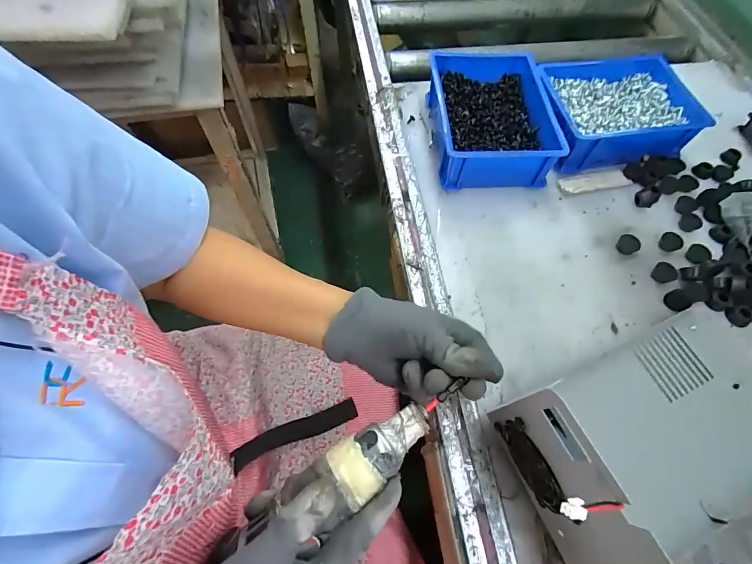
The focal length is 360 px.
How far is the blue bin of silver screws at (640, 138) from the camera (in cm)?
50.6
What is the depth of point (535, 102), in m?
0.454
